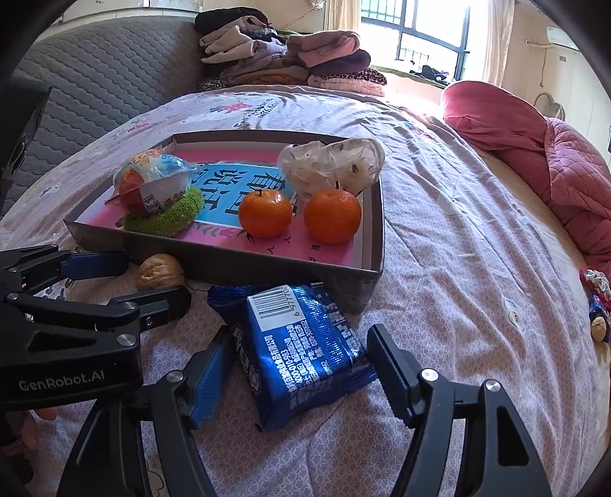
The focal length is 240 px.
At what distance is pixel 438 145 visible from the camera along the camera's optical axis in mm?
382

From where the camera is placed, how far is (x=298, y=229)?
0.577ft

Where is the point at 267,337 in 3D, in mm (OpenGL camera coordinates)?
(-14, -28, -91)

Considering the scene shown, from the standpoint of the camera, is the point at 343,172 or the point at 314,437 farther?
the point at 343,172

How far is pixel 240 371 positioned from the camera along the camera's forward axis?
0.347 feet

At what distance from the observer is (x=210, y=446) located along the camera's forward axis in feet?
0.259

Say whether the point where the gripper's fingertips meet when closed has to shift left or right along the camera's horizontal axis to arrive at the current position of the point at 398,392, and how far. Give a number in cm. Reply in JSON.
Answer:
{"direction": "right", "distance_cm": 3.3}

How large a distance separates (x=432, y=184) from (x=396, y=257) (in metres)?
0.163

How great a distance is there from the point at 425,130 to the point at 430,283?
19.04 inches

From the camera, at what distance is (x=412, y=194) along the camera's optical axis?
0.235m

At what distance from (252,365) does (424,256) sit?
14.8cm

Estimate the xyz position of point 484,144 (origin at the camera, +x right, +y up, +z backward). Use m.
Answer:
(0.532, 0.361, -0.463)

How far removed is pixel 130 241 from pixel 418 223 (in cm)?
24.0

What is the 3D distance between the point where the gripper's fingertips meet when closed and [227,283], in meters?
0.055

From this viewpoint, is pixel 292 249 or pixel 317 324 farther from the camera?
pixel 292 249

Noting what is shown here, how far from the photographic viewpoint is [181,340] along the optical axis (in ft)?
0.372

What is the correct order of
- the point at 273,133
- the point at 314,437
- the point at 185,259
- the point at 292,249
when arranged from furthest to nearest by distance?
the point at 273,133
the point at 292,249
the point at 185,259
the point at 314,437

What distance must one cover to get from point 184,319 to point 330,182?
5.73 inches

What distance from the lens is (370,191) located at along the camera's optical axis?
19.5 centimetres

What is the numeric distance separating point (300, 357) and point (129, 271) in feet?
0.483

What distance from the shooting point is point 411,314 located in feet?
0.438

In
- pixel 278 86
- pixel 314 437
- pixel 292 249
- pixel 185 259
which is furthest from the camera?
pixel 278 86

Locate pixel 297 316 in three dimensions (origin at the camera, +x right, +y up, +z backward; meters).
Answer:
(-0.003, -0.021, -0.100)

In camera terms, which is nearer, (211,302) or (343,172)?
(211,302)

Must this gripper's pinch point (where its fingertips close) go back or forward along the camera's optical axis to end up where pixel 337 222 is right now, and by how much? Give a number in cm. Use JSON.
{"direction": "forward", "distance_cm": 2.0}

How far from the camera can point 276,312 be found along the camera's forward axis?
0.099 meters

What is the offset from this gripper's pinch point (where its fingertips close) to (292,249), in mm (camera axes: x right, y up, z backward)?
(-8, 49, -32)
